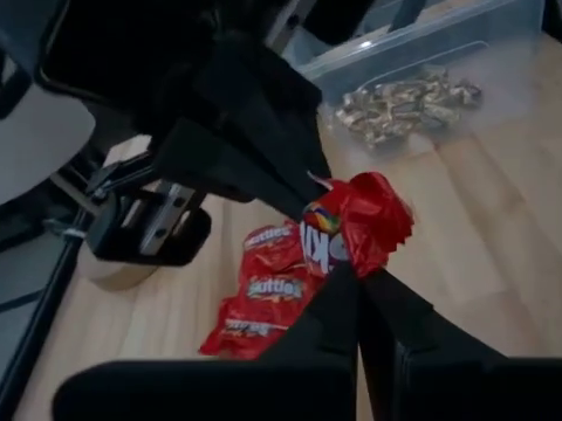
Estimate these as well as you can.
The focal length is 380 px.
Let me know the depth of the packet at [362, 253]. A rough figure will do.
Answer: The camera is 95 millimeters from the packet at [362, 253].
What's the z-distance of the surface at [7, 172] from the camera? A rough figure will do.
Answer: Close to 371 millimeters.
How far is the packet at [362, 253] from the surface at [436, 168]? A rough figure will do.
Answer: I'd say 346 millimeters.
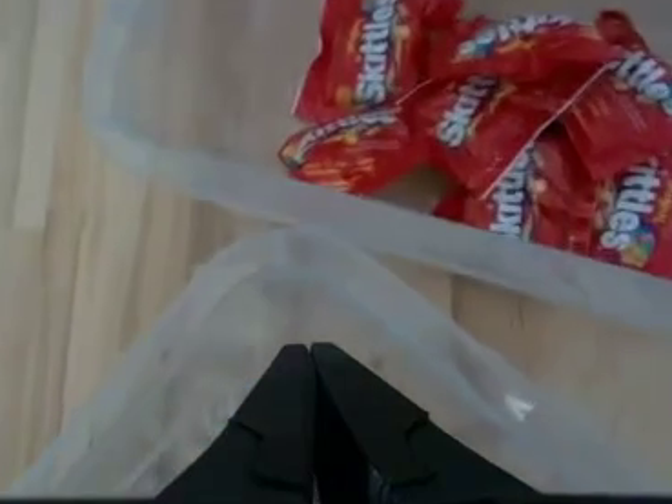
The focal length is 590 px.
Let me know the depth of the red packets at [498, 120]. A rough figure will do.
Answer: The camera is 279 millimeters from the red packets at [498, 120].
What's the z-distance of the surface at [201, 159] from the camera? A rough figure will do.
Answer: Close to 326 millimeters.
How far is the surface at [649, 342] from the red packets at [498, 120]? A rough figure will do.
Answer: I'd say 120 millimeters.
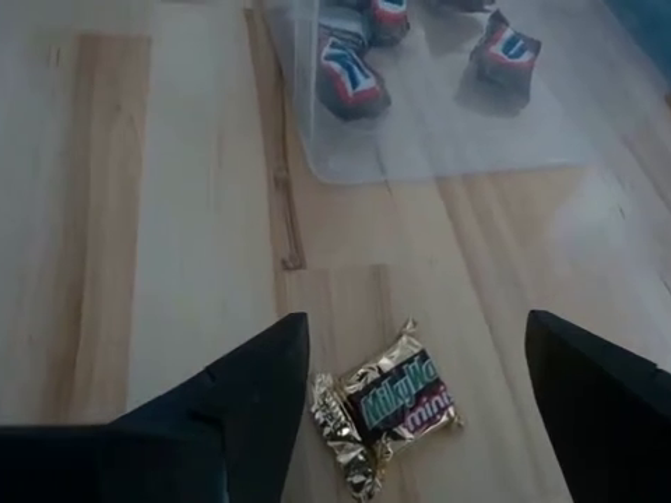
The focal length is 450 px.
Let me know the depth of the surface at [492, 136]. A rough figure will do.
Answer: The camera is 209 millimeters from the surface at [492, 136].
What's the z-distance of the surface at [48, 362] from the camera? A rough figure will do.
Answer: Close to 128 millimeters.
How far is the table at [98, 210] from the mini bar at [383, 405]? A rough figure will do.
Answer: I'd say 112 millimeters.
